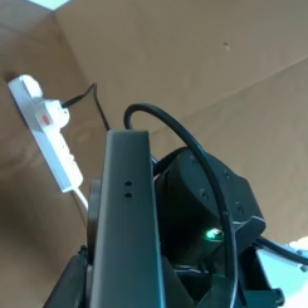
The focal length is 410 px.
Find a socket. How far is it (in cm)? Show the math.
Position in the image: (47, 132)
Opposite edges: (24, 74), (81, 182)
Size in pixels = √((81 − 24)² + (182 − 74)²) = 122 px
Physical size ≈ 21.2 cm
Distance from the camera = focal length × physical size ÷ size in pixels = 410 × 21.2 ÷ 122 = 71.2 cm
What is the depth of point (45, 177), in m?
0.670
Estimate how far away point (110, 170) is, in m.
0.105
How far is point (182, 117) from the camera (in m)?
1.038
